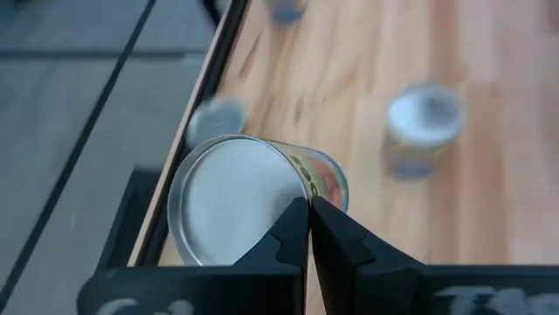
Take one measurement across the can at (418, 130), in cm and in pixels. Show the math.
Physical size ≈ 6.1 cm
Edges: (387, 127), (456, 135)
Size in pixels = √((456 - 387)² + (135 - 127)²) = 69 px
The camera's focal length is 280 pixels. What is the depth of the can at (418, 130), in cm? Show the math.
Depth = focal length × physical size / size in pixels = 280 × 6.1 / 69 = 24.8 cm
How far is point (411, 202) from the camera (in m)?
0.33
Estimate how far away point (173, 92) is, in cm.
168.4
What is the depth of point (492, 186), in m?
0.32
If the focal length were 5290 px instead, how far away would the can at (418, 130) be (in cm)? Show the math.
Depth = focal length × physical size / size in pixels = 5290 × 6.1 / 69 = 467.7 cm
